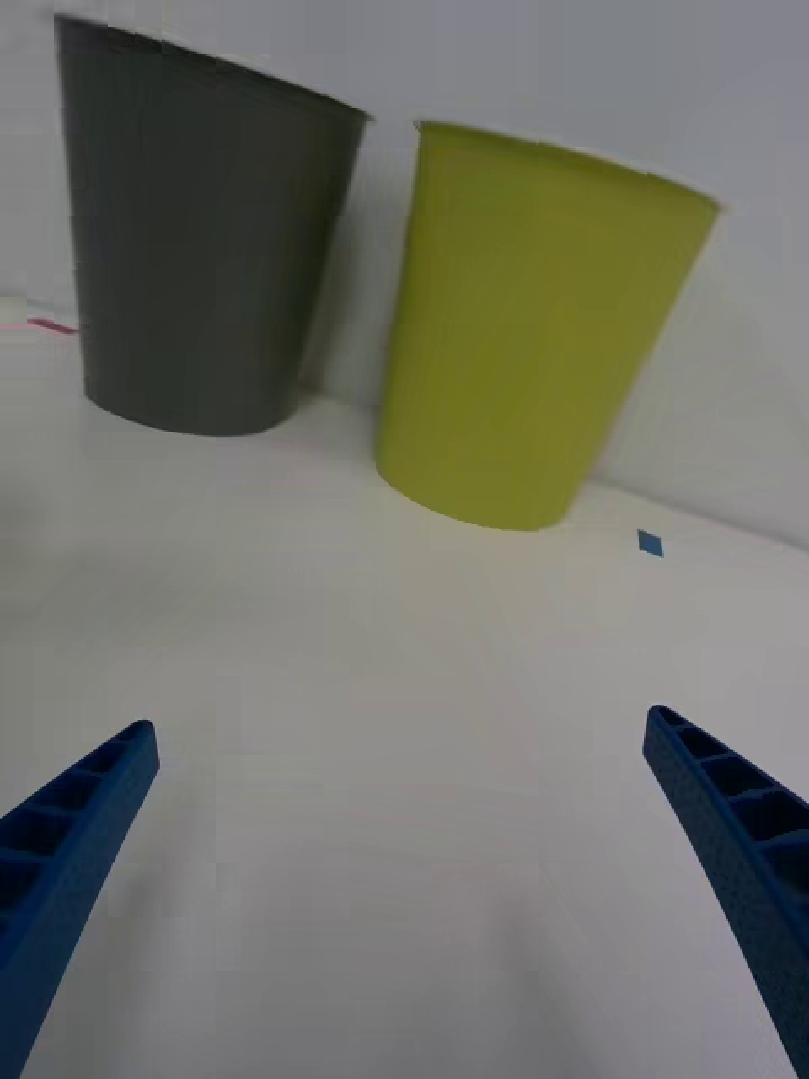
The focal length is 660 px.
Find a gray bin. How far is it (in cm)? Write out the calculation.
Position in the image: (204, 253)
Endpoints: (123, 416), (214, 57)
Apparent size = sqrt((214 - 123)^2 + (416 - 57)^2) = 370 px
Physical size ≈ 23.2 cm
Distance from the camera = focal length * physical size / apparent size = 660 * 23.2 / 370 = 41.4 cm
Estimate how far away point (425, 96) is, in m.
0.500
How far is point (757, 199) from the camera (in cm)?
49.0
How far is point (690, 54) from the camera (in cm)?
46.0
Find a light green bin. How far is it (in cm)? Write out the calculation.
Position in the image: (523, 319)
Endpoints: (479, 525), (572, 152)
Apparent size = sqrt((572 - 479)^2 + (525 - 152)^2) = 384 px
Physical size ≈ 22.9 cm
Distance from the camera = focal length * physical size / apparent size = 660 * 22.9 / 384 = 39.4 cm
